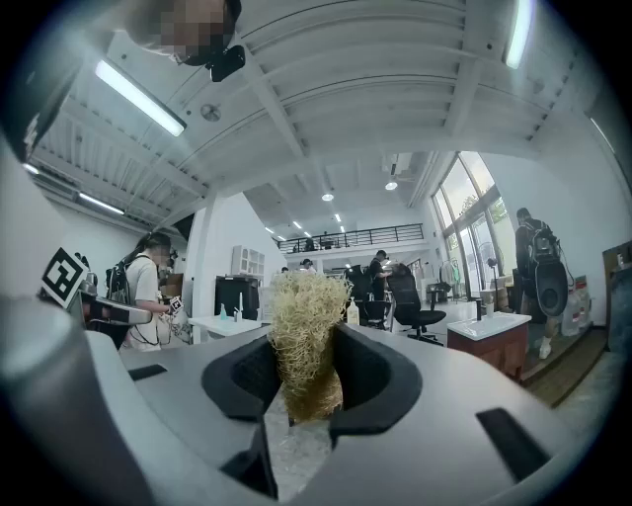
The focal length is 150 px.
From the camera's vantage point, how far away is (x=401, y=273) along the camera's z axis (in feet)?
6.67

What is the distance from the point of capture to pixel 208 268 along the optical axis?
1.84 m

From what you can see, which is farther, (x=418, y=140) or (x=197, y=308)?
(x=197, y=308)

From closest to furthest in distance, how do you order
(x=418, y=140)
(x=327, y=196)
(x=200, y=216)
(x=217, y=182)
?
(x=418, y=140)
(x=217, y=182)
(x=200, y=216)
(x=327, y=196)

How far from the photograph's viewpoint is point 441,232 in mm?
4891

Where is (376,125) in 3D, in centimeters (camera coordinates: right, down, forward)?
(72.5, -144.5, 134.6)

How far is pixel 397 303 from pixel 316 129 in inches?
93.80

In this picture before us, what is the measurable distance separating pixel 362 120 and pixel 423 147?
2.527 ft

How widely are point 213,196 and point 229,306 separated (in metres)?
1.71

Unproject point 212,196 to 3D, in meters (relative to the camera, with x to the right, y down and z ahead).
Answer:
(-1.598, -0.886, 2.070)

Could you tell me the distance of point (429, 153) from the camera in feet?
11.80

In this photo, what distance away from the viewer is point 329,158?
1.60 metres

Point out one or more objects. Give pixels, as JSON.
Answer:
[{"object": "straw-coloured fibre scrubber", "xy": [301, 302]}]

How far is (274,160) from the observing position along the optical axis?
1.79 meters

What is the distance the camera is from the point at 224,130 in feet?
4.37

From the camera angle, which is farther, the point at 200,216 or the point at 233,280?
the point at 200,216

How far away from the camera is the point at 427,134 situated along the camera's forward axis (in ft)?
3.99

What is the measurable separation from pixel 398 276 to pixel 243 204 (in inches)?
159.25
